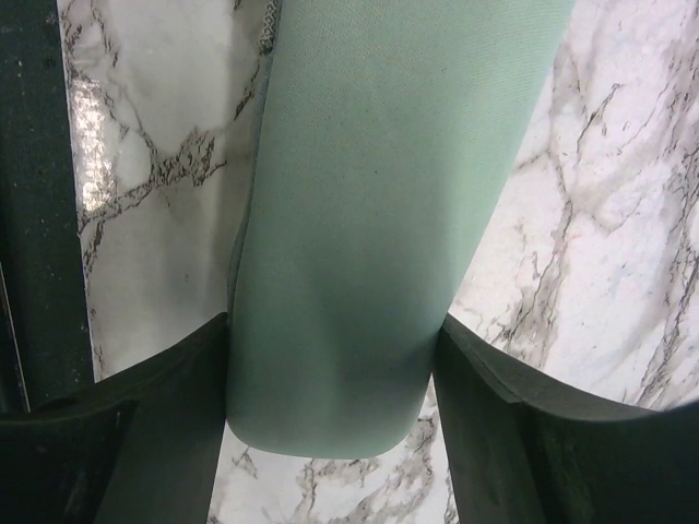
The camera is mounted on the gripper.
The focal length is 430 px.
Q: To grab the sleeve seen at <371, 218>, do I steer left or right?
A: right
